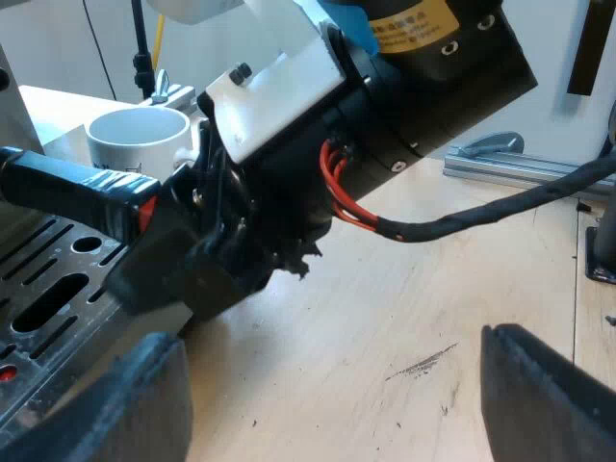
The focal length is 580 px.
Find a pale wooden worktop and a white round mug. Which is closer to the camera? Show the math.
Pale wooden worktop: pixel (404, 289), depth ≈ 45.5 cm
White round mug: pixel (140, 135), depth ≈ 50.3 cm
Compare the depths: 45.5 < 50.3
Closer: pale wooden worktop
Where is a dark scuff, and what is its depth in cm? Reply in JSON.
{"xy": [423, 364], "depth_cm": 39.0}
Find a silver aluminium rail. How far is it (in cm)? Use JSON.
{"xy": [520, 164], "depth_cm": 59.3}
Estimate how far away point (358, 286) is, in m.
0.46
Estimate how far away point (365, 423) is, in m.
0.35
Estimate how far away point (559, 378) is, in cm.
9.1
